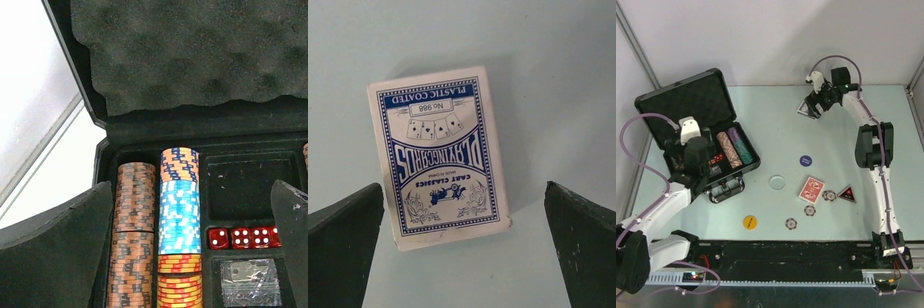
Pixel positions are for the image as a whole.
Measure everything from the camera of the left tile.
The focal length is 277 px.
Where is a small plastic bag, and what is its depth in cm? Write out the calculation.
Position in the image: (249, 282)
Endpoints: (221, 284), (279, 281)
Apparent size = sqrt((279 - 221)**2 + (284 - 281)**2) = 58 px
Real size ~ 5.4 cm
Distance = focal length * real size / apparent size = 277 * 5.4 / 58 = 25.8 cm
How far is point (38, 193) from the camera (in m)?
0.328
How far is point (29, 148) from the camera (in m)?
0.403
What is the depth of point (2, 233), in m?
0.082
